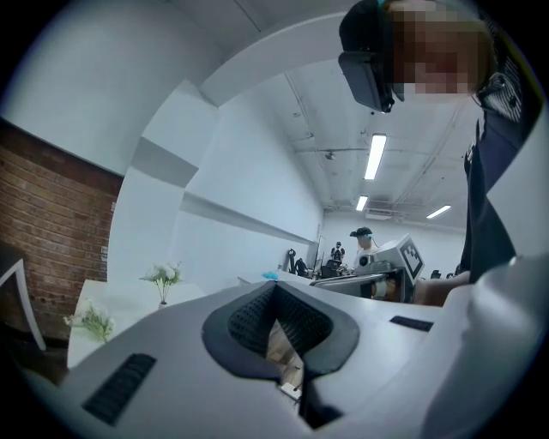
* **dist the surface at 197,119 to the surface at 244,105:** 2.6 ft
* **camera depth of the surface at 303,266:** 8.7 ft
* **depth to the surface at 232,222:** 4.7 ft
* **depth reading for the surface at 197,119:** 2.1 ft
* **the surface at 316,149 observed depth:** 7.1 ft
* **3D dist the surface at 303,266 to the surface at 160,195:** 8.7 ft
